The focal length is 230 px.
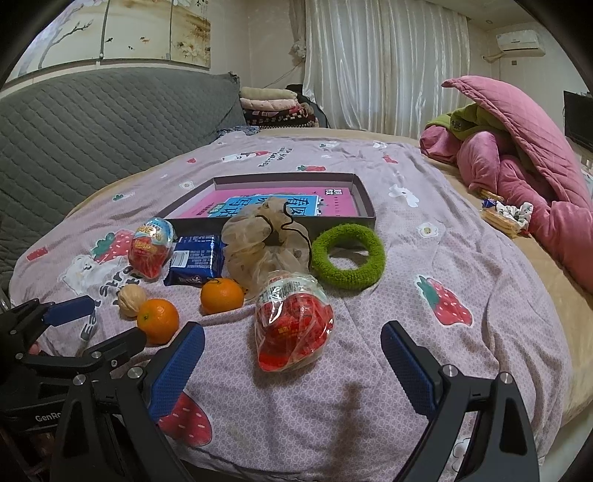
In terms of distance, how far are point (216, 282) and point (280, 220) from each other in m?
0.078

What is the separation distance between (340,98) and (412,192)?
8.320 feet

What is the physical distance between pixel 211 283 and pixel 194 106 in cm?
139.8

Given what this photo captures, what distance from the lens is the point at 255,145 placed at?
0.859 metres

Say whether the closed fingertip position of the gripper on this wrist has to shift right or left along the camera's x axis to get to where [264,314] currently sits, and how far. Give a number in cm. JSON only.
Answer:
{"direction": "left", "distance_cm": 2.0}

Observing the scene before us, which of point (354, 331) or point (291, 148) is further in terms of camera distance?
point (291, 148)

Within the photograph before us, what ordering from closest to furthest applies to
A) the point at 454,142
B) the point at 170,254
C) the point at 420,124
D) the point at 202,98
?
1. the point at 170,254
2. the point at 454,142
3. the point at 202,98
4. the point at 420,124

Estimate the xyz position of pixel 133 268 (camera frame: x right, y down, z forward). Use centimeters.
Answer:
(-18.9, 1.0, 22.0)

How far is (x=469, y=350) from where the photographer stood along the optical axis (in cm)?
14.1

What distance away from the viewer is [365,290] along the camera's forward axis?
0.192 m

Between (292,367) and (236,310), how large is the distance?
0.245ft

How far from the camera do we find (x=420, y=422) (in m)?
0.100

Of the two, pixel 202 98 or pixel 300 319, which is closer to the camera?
pixel 300 319

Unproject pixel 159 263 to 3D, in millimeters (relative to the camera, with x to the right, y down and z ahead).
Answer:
(-155, 5, 229)

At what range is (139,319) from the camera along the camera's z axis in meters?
0.149

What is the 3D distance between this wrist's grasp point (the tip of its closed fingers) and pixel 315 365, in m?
0.040

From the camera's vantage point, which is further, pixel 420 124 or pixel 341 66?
pixel 420 124

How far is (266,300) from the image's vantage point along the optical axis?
0.141m

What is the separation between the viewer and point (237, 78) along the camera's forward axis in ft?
4.975

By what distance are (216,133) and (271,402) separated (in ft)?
5.253

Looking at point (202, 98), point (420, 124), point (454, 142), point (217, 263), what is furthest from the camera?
point (420, 124)

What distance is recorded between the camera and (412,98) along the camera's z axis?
1.989 m

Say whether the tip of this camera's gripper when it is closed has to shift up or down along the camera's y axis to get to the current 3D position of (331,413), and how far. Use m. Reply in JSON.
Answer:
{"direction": "down", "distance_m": 0.060}

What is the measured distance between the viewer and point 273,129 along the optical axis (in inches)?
65.67

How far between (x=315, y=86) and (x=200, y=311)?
2.906 m

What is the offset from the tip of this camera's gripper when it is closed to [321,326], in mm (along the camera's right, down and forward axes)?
(15, 4, 3)

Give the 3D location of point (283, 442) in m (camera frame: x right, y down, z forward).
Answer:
(-0.007, 0.115, 0.109)
